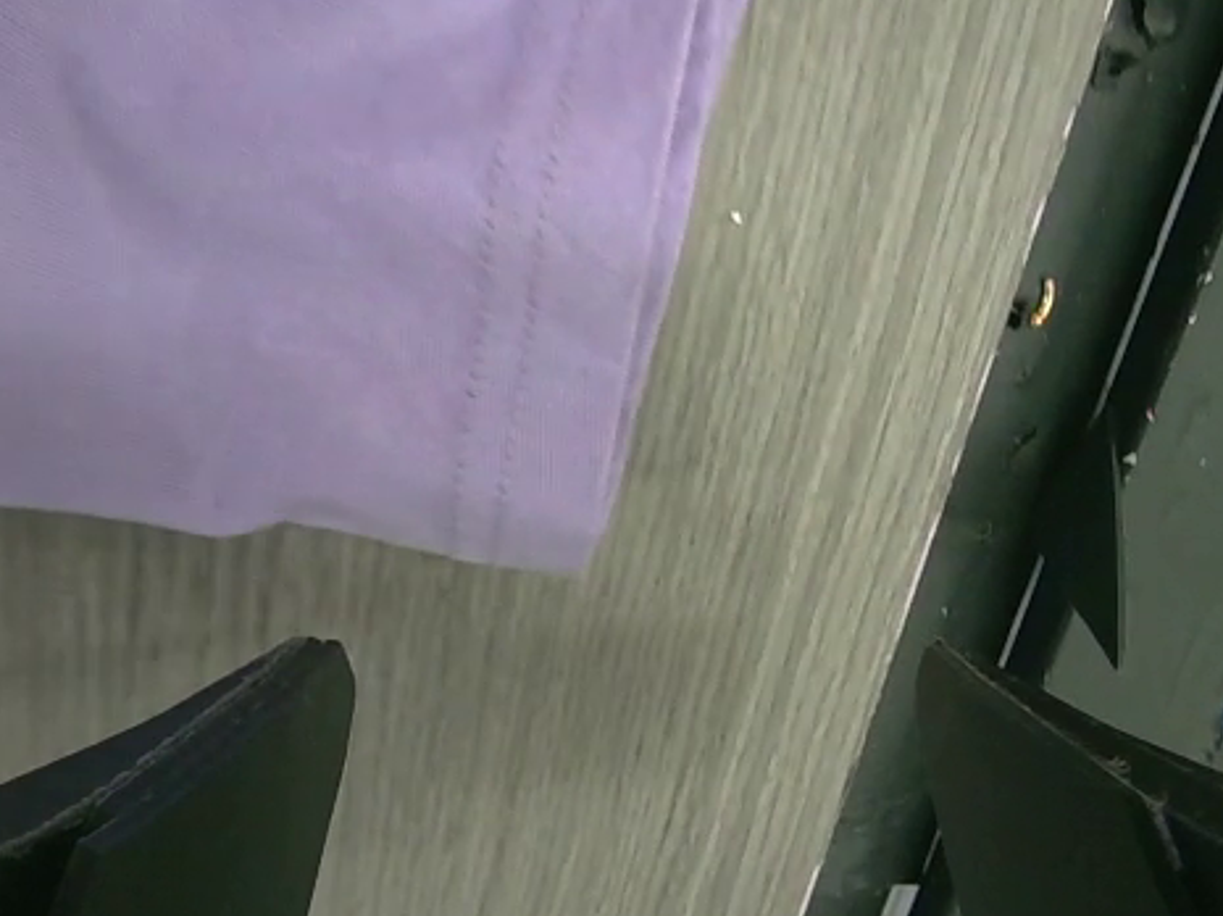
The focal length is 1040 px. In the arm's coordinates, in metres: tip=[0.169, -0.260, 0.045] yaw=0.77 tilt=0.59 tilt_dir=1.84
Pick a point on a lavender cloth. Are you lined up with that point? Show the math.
Lavender cloth: pixel (235, 217)
Spot straight below the gripper: (575, 581)
Error right in the picture ≈ -0.047 m
Error up in the picture ≈ 0.062 m
Picture right, in the arm's axes = (cos(yaw), sin(yaw)) = (cos(0.77), sin(0.77)) = (0.718, 0.696)
Picture up, in the arm's axes = (-sin(yaw), cos(yaw)) = (-0.696, 0.718)
Move = error right × picture right + error up × picture up = -0.047 × (0.718, 0.696) + 0.062 × (-0.696, 0.718) = (-0.077, 0.012) m
New position = tip + move = (0.169, -0.260) + (-0.077, 0.012) = (0.092, -0.248) m
Distance to move = √((-0.077)² + 0.012²) = 0.078 m
Lined up (within 0.02 m)? 0.078 ≥ 0.02, so no
